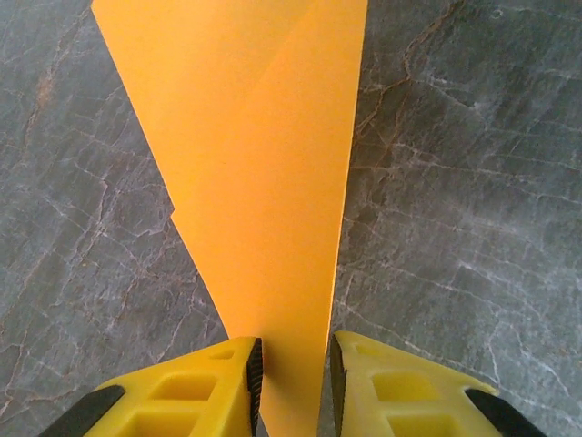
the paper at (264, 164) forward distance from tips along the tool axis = 5.3 cm
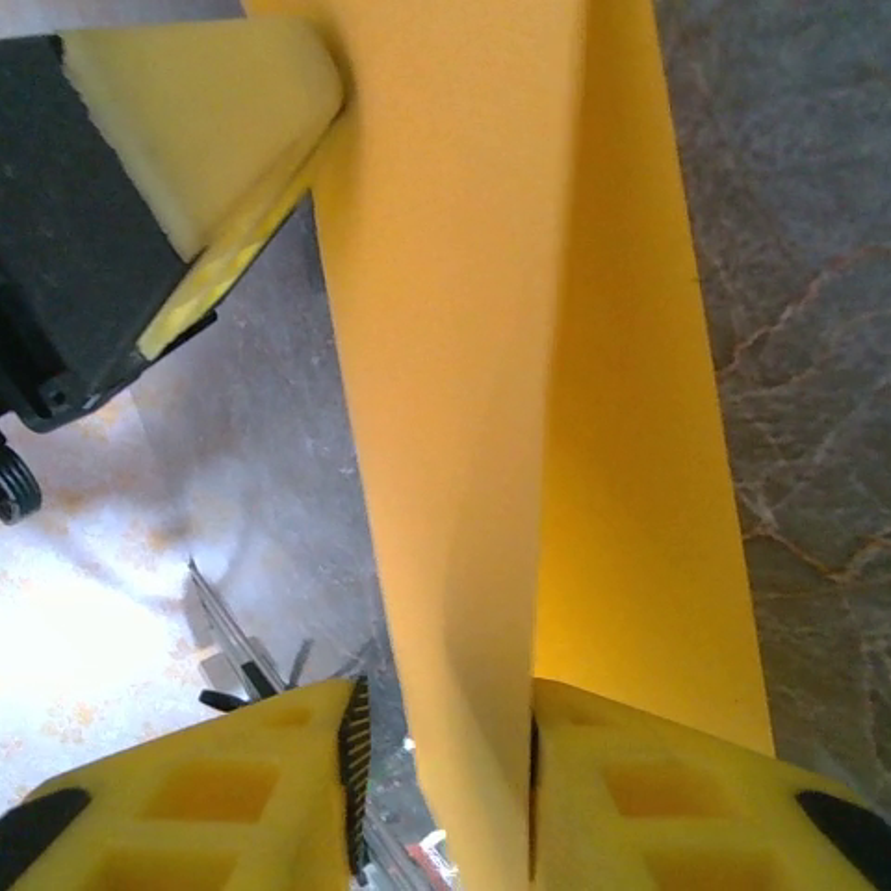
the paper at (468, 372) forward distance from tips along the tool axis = 4.1 cm
